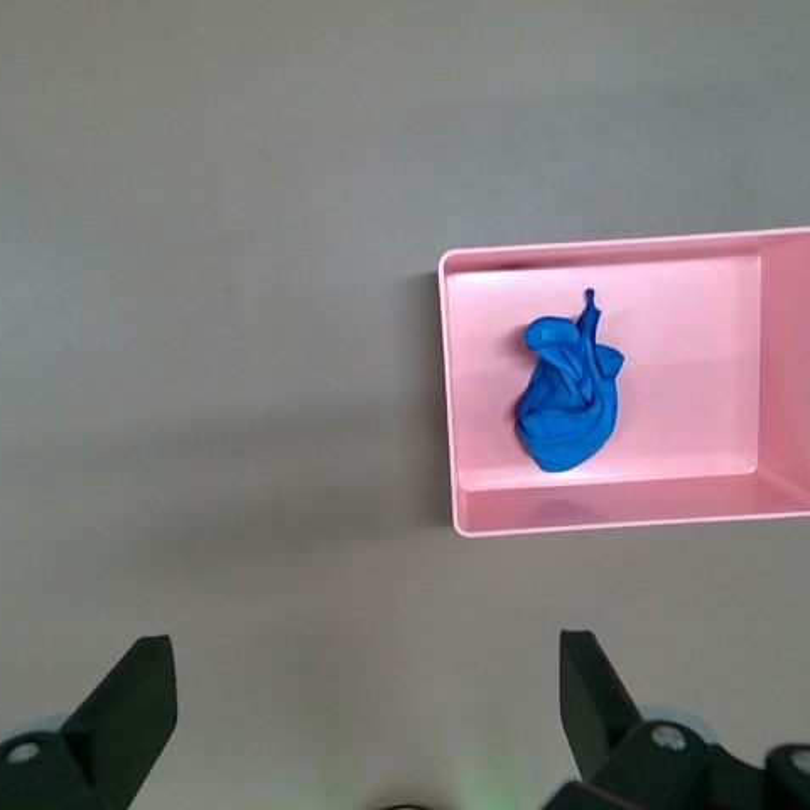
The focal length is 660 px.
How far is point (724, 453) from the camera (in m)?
0.65
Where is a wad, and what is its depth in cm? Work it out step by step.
Pixel: (567, 392)
Edge pixels: (531, 376), (616, 385)
Span in the image = √((616 − 531)² + (385 − 376)²) = 85 px
Real span ≈ 7.9 cm
Distance = focal length × real span ÷ span in the image = 660 × 7.9 ÷ 85 = 61.3 cm
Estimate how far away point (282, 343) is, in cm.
63.5
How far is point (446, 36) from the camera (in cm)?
58.6
